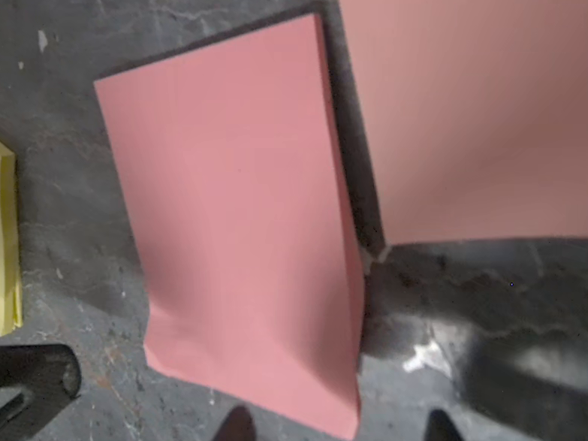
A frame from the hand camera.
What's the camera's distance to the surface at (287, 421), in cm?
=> The depth is 14.4 centimeters.
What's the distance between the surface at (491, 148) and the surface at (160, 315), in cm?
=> approx 11.0 centimeters
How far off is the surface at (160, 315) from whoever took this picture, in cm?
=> I'd estimate 15.6 centimeters.
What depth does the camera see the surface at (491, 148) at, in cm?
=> 7.8 centimeters from the camera.
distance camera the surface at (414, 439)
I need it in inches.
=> It's about 4.6 inches away.
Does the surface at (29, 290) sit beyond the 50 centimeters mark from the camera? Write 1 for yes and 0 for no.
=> 0
